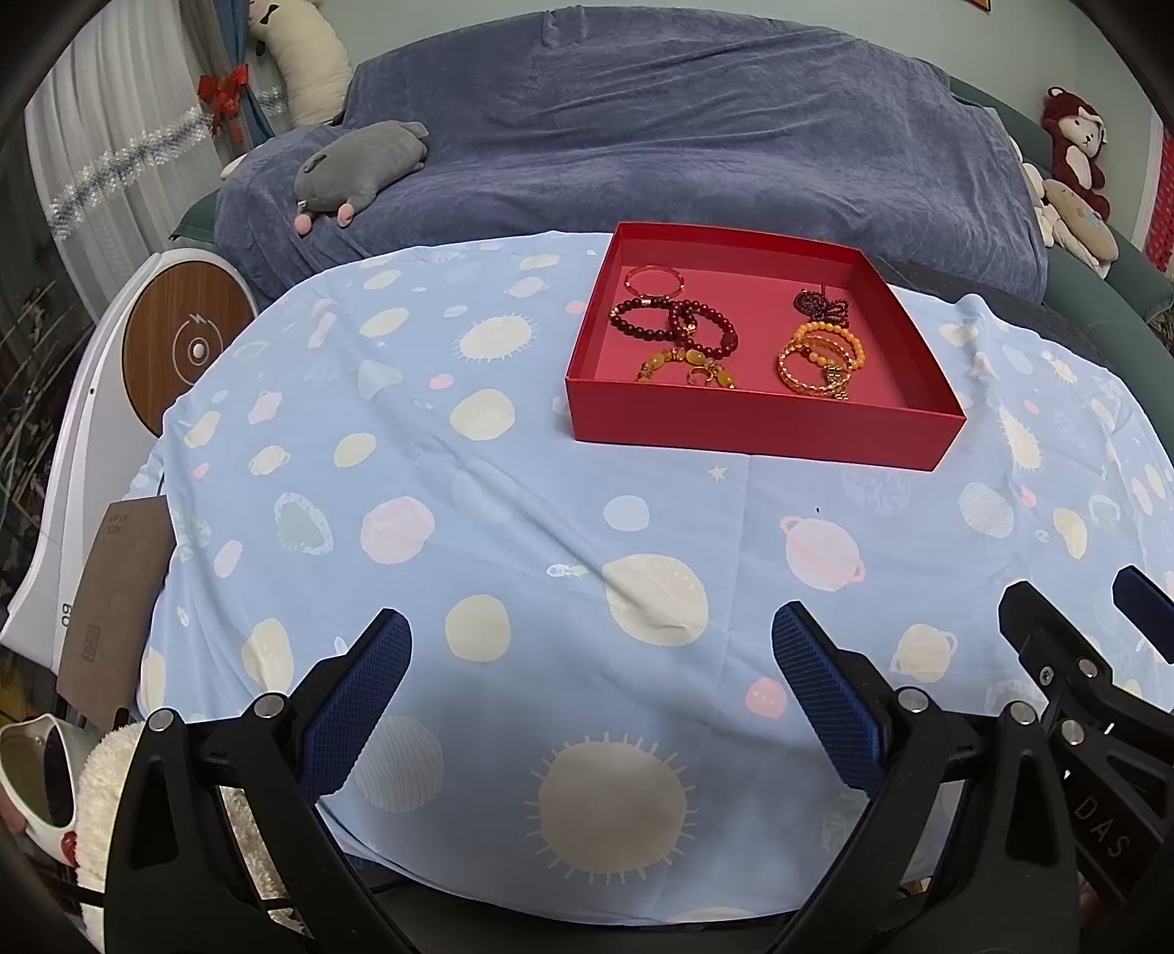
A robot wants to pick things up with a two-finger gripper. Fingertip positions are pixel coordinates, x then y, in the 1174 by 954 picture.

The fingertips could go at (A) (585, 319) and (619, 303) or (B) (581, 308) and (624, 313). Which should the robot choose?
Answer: B

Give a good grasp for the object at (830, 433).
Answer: [[580, 305], [626, 311]]

